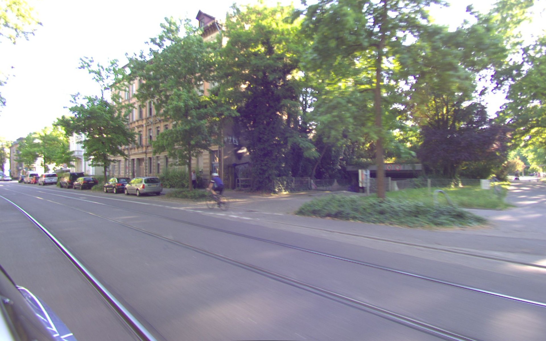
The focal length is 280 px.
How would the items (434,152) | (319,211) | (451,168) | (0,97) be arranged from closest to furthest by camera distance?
(319,211) < (434,152) < (451,168) < (0,97)

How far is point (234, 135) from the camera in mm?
26698

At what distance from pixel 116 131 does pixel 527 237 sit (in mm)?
32905

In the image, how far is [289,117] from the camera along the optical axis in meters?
22.3

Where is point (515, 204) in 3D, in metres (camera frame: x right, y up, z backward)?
(11.07, -1.52, -12.72)

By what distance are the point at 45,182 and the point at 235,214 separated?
155ft

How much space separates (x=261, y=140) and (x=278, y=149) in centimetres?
141

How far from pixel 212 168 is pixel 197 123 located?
448 inches

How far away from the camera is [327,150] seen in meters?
27.5

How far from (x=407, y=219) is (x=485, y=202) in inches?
237

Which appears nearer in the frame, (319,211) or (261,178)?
(319,211)

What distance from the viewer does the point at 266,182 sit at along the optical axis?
21.4m

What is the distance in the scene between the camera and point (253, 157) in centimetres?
2484

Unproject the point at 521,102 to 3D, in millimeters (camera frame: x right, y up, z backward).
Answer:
(26293, 6770, -29480)

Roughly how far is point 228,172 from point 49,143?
42.7m

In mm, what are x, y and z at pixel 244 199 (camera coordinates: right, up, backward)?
(-1606, -1876, -18471)

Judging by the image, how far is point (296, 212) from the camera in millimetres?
11176

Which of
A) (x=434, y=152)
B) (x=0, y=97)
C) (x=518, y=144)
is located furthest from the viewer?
(x=518, y=144)

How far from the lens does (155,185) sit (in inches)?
855

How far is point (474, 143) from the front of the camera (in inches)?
861

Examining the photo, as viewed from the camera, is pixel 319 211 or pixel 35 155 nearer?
pixel 319 211

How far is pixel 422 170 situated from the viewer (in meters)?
25.9

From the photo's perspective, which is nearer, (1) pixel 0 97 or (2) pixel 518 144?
(1) pixel 0 97
